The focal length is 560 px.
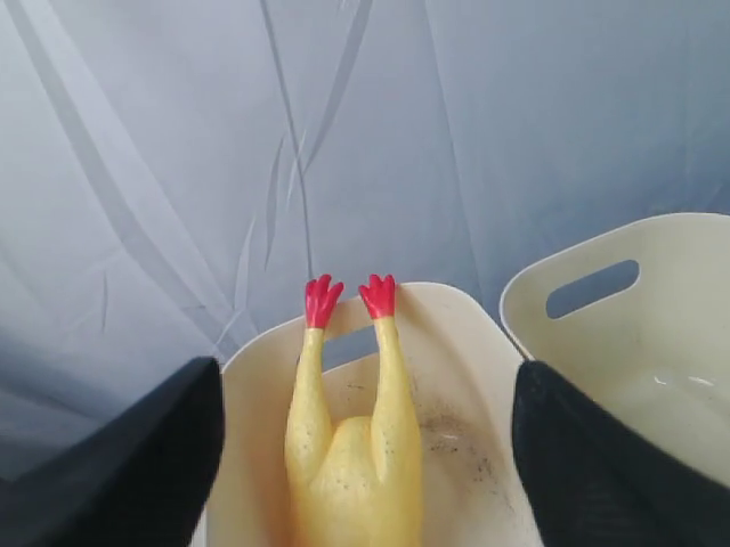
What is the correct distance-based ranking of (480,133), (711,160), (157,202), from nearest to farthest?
(157,202) < (480,133) < (711,160)

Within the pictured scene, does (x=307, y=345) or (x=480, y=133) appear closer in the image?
(x=307, y=345)

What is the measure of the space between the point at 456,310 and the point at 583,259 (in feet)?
0.312

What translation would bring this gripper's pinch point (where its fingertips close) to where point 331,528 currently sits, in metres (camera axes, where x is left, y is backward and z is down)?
(0.020, -0.207, 0.130)

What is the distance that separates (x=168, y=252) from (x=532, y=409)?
17.61 inches

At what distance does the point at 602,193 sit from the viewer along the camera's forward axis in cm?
59.7

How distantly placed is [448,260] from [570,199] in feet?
0.468

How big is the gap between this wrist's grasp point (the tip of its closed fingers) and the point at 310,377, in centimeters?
25.6

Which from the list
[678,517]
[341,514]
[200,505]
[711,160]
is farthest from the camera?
[711,160]

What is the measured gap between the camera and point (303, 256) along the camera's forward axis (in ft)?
1.743

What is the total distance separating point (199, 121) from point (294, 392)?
0.737 feet

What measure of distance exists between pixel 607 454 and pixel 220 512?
9.85 inches

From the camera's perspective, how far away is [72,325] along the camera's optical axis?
536 mm

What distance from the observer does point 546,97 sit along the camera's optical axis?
51.4 centimetres

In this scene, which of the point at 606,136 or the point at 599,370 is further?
the point at 606,136

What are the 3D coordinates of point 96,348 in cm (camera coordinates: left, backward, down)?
(26.2, -55.5, 9.9)

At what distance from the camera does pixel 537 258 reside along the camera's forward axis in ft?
2.029

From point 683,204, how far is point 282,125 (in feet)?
1.536

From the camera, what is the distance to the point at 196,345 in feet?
1.853

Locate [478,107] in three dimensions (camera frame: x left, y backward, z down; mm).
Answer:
(-102, -499, -124)

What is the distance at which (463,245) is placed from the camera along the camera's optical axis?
22.74 inches

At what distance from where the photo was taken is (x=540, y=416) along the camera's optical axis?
0.332 feet

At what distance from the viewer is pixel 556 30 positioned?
1.582 feet

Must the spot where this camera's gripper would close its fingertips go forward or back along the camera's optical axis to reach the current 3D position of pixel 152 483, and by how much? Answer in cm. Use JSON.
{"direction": "back", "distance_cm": 3.6}

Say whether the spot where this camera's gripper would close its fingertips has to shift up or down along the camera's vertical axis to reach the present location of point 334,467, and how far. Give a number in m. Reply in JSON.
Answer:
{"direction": "down", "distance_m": 0.100}

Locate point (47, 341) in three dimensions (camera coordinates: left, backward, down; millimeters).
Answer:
(305, -548, 91)

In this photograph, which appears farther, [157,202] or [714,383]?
[157,202]
